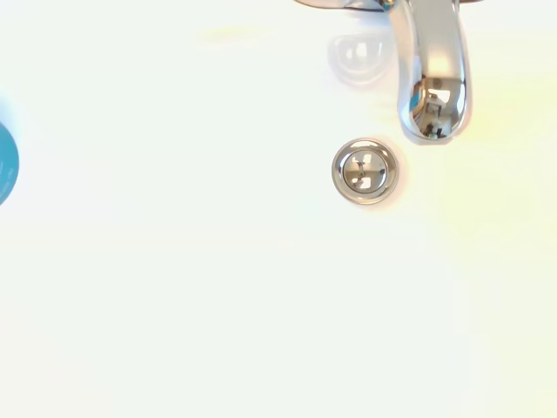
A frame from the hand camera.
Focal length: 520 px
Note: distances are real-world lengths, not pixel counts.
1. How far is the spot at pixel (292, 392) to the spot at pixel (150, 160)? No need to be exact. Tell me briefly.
Looks like 233 millimeters.
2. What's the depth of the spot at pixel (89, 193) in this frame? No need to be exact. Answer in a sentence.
The camera is 456 millimeters from the spot at pixel (89, 193).
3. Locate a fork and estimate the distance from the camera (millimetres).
The camera can't see the fork from here.
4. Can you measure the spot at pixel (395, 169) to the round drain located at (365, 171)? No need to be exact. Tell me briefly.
About 26 millimeters apart.
